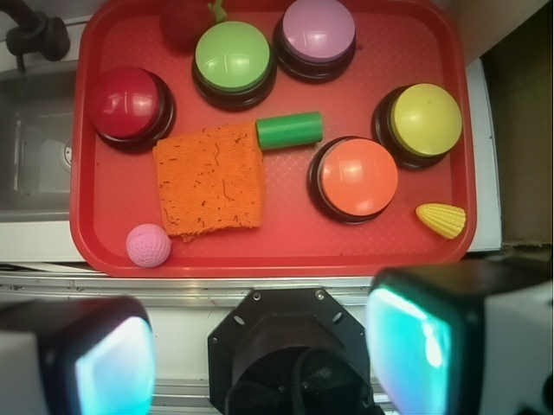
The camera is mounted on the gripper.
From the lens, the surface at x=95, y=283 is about 28 centimeters away.
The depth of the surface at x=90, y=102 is 26 centimeters.
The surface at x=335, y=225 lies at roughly 29 centimeters from the camera.
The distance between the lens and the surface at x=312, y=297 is 26 centimeters.
